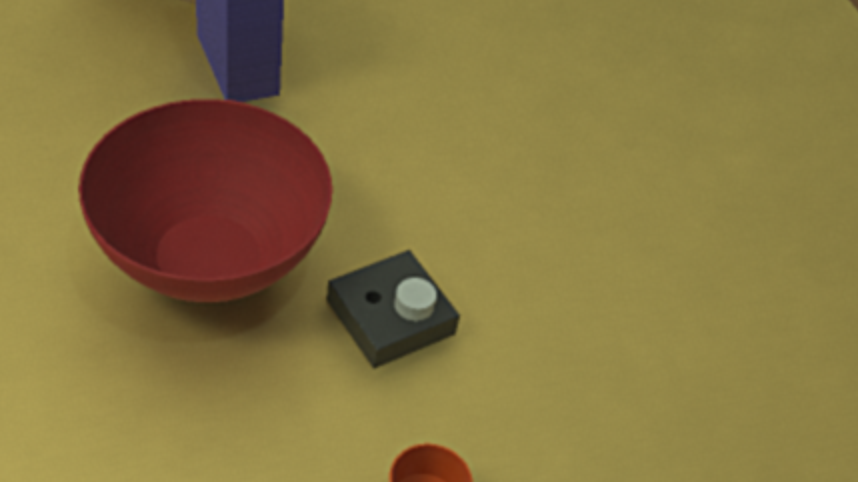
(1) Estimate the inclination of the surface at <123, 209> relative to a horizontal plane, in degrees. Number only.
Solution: 52
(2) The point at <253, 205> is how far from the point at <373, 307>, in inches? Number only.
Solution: 5
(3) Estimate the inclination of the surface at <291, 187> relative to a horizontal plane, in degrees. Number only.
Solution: 56
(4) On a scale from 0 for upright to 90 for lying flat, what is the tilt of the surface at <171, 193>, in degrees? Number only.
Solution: 44
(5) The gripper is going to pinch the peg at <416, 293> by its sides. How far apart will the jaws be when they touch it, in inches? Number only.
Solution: 1
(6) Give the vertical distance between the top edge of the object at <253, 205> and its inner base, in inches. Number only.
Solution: 3
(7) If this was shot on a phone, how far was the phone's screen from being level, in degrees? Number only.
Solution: 43
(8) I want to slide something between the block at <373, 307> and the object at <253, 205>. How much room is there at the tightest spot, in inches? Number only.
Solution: 1
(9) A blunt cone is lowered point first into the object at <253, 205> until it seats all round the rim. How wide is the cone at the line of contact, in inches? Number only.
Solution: 6
